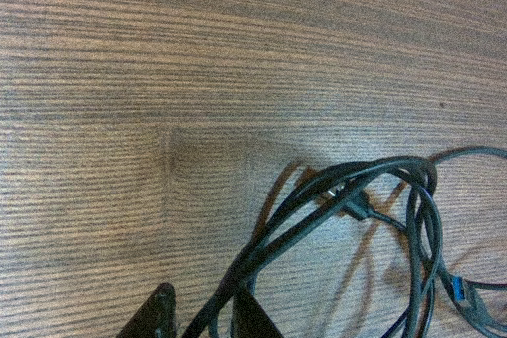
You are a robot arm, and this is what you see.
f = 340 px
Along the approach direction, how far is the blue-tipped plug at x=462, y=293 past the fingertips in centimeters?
7.9 cm.
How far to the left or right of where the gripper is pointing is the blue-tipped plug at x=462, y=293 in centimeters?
Right 15.1 cm.
